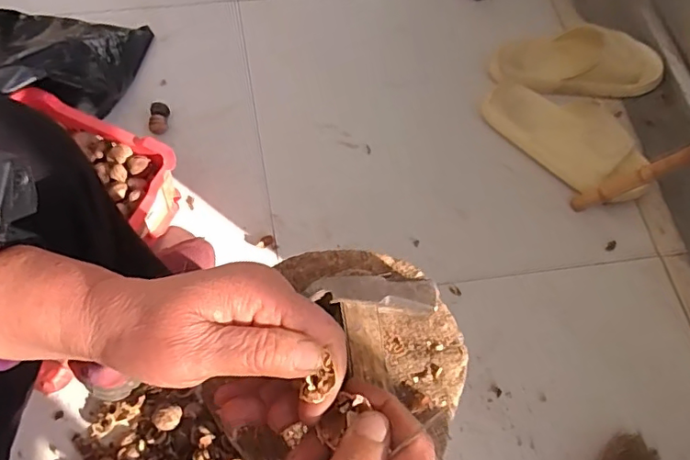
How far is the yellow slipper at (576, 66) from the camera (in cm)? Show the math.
Edge pixels: (492, 55), (664, 68)
Physical size across the view: about 30.1 cm
Size in the image = sqrt((664 - 492)^2 + (68 - 55)^2) = 172 px
Focal length: about 540 px
Distance = focal length * physical size / size in the image = 540 * 30.1 / 172 = 94.5 cm
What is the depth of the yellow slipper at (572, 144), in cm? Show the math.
Edge pixels: (495, 83), (615, 175)
Physical size across the view: about 24.6 cm
Size in the image = sqrt((615 - 495)^2 + (175 - 83)^2) = 151 px
Distance = focal length * physical size / size in the image = 540 * 24.6 / 151 = 88.0 cm
